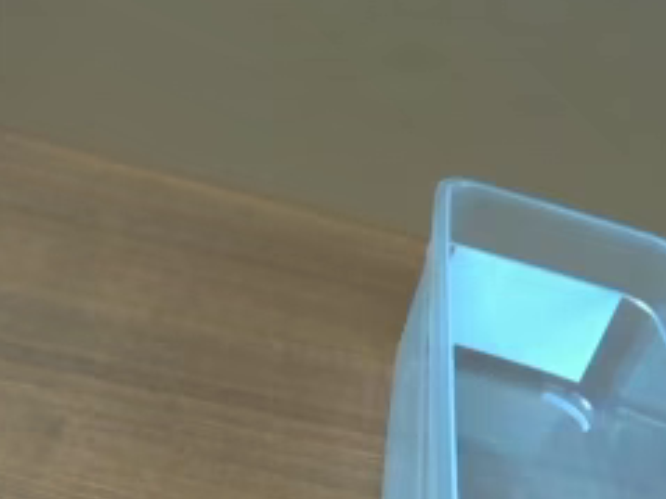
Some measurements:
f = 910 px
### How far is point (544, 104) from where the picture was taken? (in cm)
About 59.9 cm.

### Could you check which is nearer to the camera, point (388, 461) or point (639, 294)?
I'd say point (388, 461).

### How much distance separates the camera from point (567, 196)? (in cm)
I'd estimate 62.6 cm.

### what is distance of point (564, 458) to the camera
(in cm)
It's about 44.7 cm away.

